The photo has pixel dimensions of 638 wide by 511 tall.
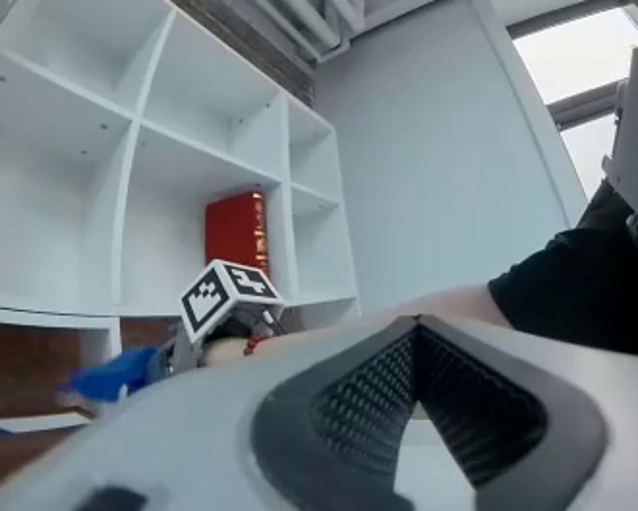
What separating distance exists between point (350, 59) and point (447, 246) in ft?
4.12

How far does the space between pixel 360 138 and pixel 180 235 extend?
0.99 meters

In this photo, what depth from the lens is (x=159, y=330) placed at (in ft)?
2.55

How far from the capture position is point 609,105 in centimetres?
83.6

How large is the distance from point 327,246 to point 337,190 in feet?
0.67

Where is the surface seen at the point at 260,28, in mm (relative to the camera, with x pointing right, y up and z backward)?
(-379, 1130, -1260)

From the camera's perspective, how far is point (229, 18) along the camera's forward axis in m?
1.09

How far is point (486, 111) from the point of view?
101.0 cm

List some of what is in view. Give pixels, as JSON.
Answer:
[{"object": "cloth", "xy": [113, 370]}]

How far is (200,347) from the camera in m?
0.32

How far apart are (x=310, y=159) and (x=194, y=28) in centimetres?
63.2

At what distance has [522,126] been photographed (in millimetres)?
915

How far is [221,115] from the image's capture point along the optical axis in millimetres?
933

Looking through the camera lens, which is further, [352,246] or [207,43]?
[352,246]

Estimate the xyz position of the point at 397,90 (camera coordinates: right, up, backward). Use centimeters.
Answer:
(36.7, 83.4, -128.5)

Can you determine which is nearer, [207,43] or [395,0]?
[207,43]

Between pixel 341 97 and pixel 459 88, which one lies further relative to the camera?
pixel 341 97

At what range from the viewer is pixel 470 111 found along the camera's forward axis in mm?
1052
